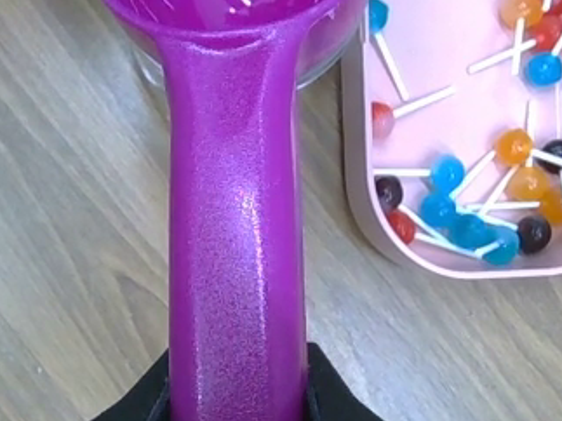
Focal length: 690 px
the spot at pixel (110, 166) z distance from camera: 27 cm
d(the spot at pixel (110, 166), the spot at pixel (235, 416)): 18 cm
more remote of the spot at pixel (235, 416) and the spot at pixel (345, 159): the spot at pixel (345, 159)
viewer distance to the spot at pixel (489, 169): 28 cm
camera-to-spot at pixel (96, 366) distance: 26 cm
the spot at pixel (187, 181) or the spot at pixel (108, 261) in front: the spot at pixel (187, 181)
